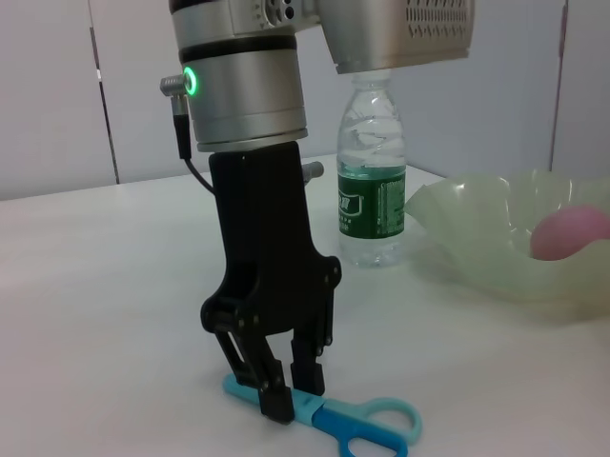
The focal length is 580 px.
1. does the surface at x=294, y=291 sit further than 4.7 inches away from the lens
yep
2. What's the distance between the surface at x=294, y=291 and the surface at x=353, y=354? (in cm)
approx 11.6 centimeters
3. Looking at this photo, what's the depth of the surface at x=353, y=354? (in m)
The depth is 0.387 meters.
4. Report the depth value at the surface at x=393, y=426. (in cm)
31.8 centimeters.
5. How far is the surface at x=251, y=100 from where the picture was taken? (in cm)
Its depth is about 26.4 centimeters.
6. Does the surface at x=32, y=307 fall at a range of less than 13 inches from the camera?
nope
